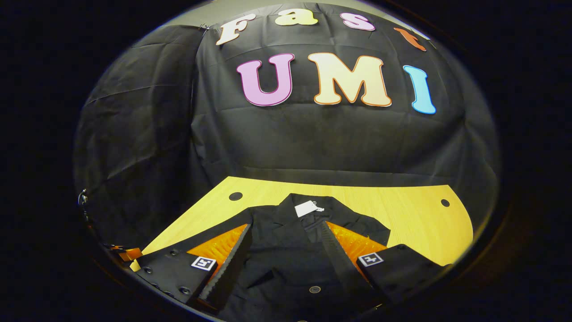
**Question:** Which one is closer up, the point at x=334, y=147 or the single white tag near x=306, y=208?
**Answer:** the single white tag near x=306, y=208

**Question:** Which one is closer up, the point at x=279, y=68 or the point at x=229, y=145?
**Answer:** the point at x=279, y=68

**Question:** Which one is closer up, the point at x=279, y=254 or the point at x=283, y=70?
**Answer:** the point at x=279, y=254

